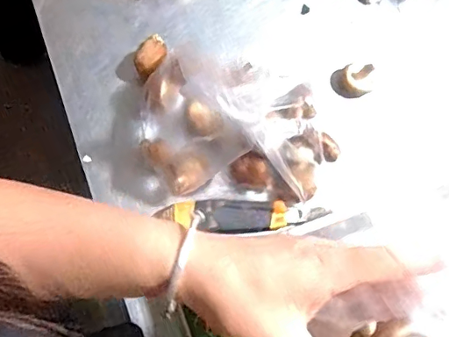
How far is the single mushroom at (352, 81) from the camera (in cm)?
58.3
